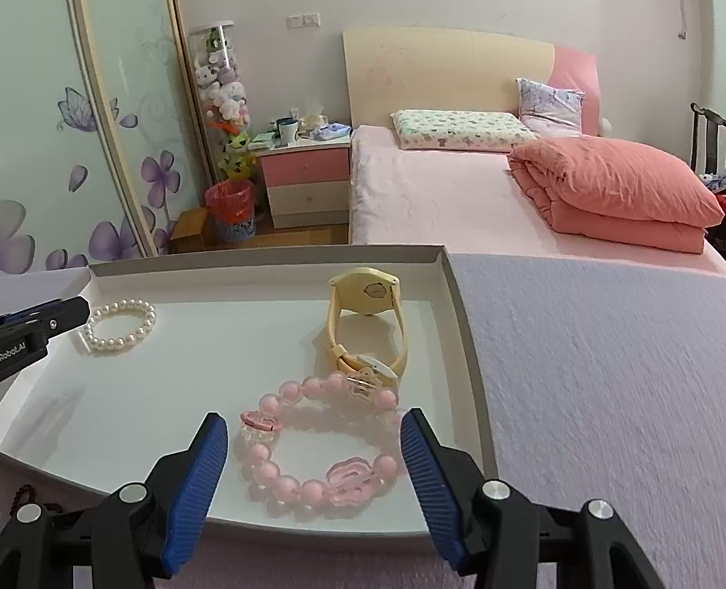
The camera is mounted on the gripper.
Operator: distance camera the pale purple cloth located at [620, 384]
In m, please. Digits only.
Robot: 0.208
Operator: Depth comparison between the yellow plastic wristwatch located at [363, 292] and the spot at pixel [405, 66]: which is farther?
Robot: spot at pixel [405, 66]
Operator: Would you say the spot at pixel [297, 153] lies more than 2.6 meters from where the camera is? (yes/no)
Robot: no
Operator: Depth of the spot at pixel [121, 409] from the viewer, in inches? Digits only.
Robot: 7.9
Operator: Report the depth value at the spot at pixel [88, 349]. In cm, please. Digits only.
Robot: 24.6
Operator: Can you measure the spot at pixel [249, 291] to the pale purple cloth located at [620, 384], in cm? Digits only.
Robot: 28.9
